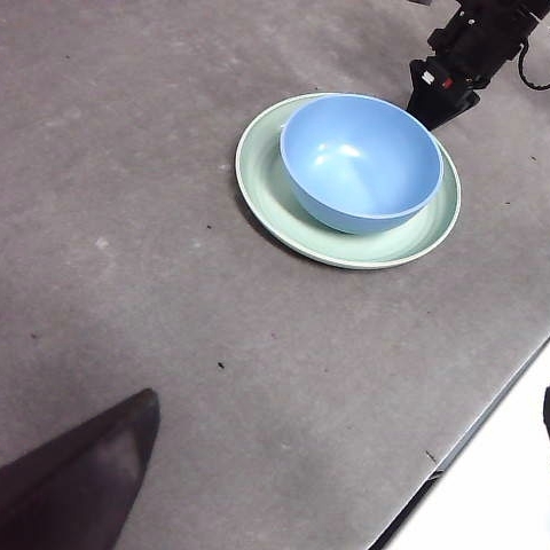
Along the gripper's pointing direction, the plate seen at (323, 235) lies ahead of the fingertips by thirty-two centimetres.
The bowl seen at (359, 160) lies roughly forty centimetres from the fingertips.
The horizontal offset in the image from the tool tip to the plate seen at (323, 235) is three centimetres left.
